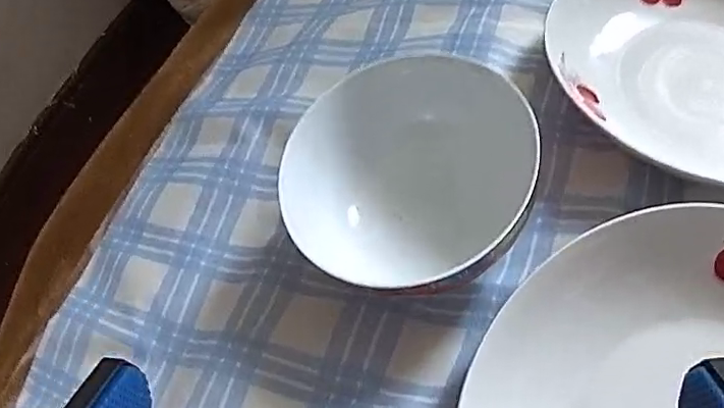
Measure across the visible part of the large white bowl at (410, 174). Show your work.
Real size ≈ 10.5 cm
Edges: (408, 57), (408, 290)
Apparent size = 290 - 57 = 233 px
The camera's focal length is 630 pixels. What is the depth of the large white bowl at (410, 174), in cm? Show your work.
Depth = focal length · real size / apparent size = 630 · 10.5 / 233 = 28.4 cm
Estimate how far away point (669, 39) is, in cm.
34.2
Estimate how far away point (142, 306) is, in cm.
31.6
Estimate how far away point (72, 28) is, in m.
1.028
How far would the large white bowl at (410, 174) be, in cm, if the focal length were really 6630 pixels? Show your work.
Depth = focal length · real size / apparent size = 6630 · 10.5 / 233 = 298.8 cm
